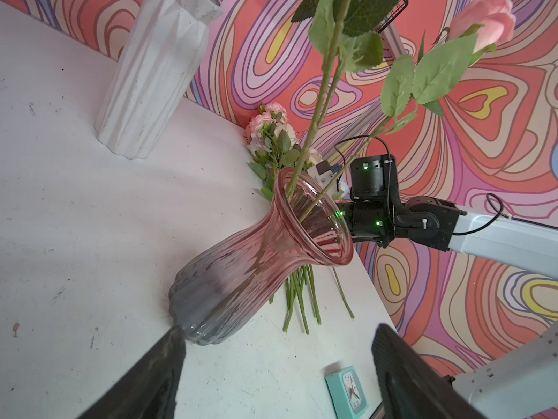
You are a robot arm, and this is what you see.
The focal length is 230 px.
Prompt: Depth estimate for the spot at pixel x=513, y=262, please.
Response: around 31.1 centimetres

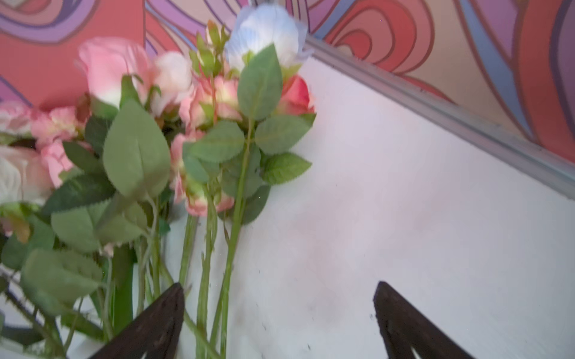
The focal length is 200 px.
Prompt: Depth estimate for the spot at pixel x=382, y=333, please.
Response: around 8.8 centimetres

